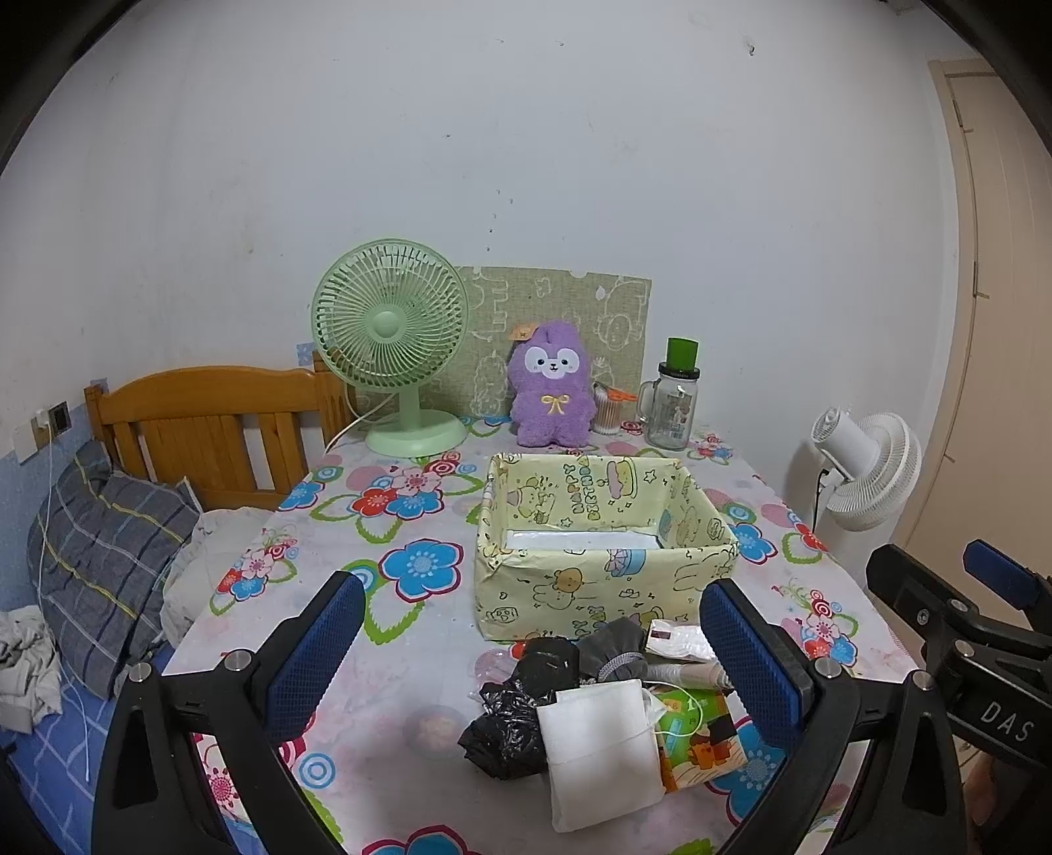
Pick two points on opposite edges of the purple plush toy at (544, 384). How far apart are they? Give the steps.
Physical span ≈ 13.6 cm
Opposite edges: (511, 387), (592, 381)
Span in the image = √((592 - 511)² + (387 - 381)²) = 81 px
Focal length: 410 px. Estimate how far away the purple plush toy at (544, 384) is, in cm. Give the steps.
Distance = focal length × physical span / span in the image = 410 × 13.6 / 81 = 68.8 cm
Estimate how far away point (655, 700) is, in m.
0.208
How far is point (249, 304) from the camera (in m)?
0.635
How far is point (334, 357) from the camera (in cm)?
50.1
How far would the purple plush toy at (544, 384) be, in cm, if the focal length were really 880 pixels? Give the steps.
Distance = focal length × physical span / span in the image = 880 × 13.6 / 81 = 147.8 cm
